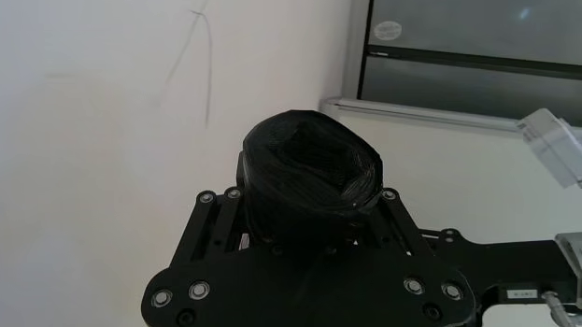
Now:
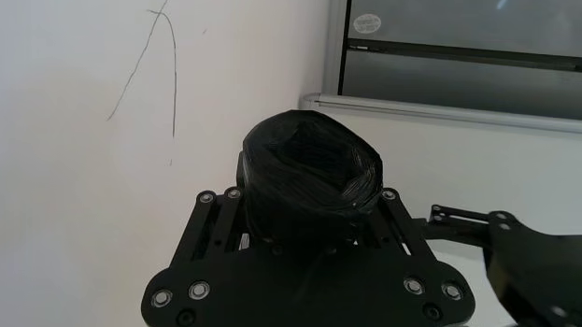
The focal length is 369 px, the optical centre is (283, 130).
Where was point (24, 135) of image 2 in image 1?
[85, 118]
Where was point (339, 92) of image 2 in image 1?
[358, 97]
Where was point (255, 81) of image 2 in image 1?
[279, 82]
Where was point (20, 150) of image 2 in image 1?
[81, 131]
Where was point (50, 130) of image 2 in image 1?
[106, 115]
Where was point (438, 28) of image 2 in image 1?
[459, 36]
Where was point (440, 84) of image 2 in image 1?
[459, 92]
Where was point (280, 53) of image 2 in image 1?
[303, 56]
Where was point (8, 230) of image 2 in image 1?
[68, 201]
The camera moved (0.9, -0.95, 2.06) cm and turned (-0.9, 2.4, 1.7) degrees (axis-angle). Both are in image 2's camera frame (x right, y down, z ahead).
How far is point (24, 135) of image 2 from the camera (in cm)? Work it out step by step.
In image 1: (85, 118)
Lens distortion: small
Corrected for the turn = (85, 118) rotated by (0.9, -2.4, -1.7) degrees = (64, 118)
Parallax in x = 64 - 24 = 40 px
Pixels from centre = 64 - 283 = -219 px
Depth = (focal length * move right - pixels from centre * move ahead) / parallax = (369 * 0.9 - (-219) * 2.06) / 40 = (332.1 - (-451.14)) / 40 = 783.24 / 40 = 19.6 cm
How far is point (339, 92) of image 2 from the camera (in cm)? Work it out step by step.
In image 1: (358, 97)
Lens distortion: small
Corrected for the turn = (358, 97) rotated by (0.9, -2.4, -1.7) degrees = (341, 89)
Parallax in y = 89 - 92 = -3 px, too small to triangulate
Estimated depth ~ 111.8 cm
